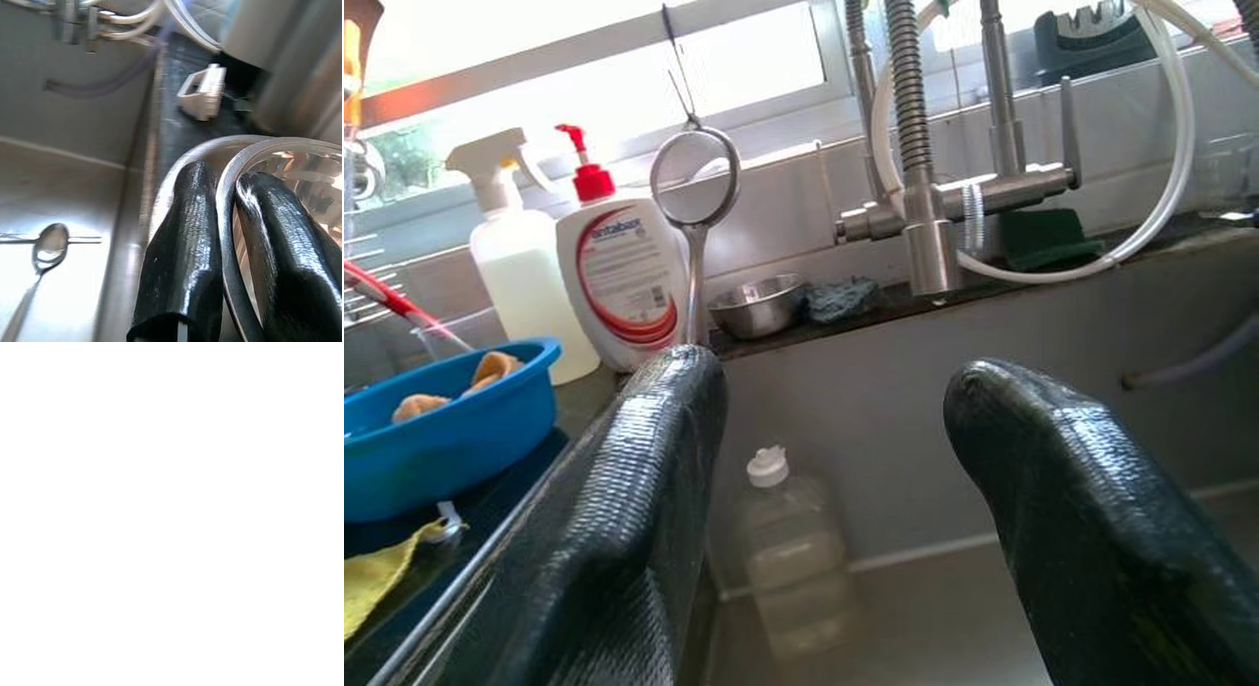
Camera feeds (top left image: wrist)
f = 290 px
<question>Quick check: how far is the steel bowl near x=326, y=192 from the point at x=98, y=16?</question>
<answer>24.8 centimeters</answer>
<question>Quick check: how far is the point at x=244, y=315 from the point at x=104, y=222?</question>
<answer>38.6 centimeters</answer>
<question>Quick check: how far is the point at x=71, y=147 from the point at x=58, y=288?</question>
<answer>23.8 centimeters</answer>
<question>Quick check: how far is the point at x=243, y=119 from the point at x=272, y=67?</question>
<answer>5.6 centimeters</answer>
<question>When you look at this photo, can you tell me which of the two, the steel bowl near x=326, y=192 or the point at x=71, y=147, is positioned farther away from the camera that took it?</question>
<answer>The point at x=71, y=147 is further.</answer>
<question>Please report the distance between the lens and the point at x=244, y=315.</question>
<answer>6.5 centimeters.</answer>
